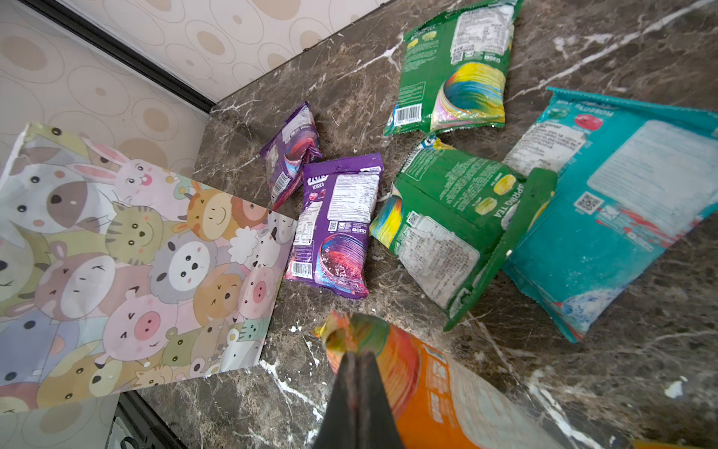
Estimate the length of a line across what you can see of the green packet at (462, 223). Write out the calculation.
Real span ≈ 12.9 cm
Endpoints: (396, 176), (507, 256)
Apparent span = √((507 − 396)² + (256 − 176)²) = 137 px
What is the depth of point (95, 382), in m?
0.230
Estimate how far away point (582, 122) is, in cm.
19.4
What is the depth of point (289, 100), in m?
0.505
